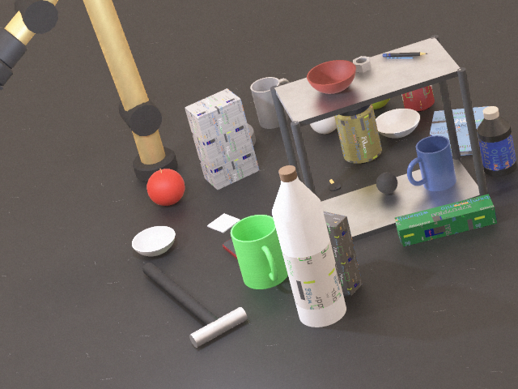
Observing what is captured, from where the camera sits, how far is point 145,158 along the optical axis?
3.569 meters

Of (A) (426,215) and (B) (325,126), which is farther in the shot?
(B) (325,126)

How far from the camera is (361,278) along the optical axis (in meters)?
3.082

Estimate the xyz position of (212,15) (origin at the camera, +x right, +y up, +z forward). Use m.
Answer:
(-0.118, 0.452, 4.214)

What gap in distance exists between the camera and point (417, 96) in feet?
11.648

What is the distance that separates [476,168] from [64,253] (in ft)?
2.832

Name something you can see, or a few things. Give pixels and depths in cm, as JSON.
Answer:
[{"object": "ball", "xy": [387, 183], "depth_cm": 328.1}, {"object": "mug", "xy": [434, 164], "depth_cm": 324.3}]

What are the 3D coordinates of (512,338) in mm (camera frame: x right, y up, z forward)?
(436, -247, 2857)

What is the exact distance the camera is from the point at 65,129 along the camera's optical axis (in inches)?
152.49

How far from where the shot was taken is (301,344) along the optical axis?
297.5 cm

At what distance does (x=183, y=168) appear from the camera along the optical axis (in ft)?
11.808

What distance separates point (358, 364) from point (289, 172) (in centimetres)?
35.5

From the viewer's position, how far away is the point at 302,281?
2958mm

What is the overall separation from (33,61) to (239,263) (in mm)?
1285

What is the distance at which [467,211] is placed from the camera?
3145 millimetres

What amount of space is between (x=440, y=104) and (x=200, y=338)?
87.4cm

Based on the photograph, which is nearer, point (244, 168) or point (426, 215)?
point (426, 215)

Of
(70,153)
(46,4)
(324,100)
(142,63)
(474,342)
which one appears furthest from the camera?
(142,63)
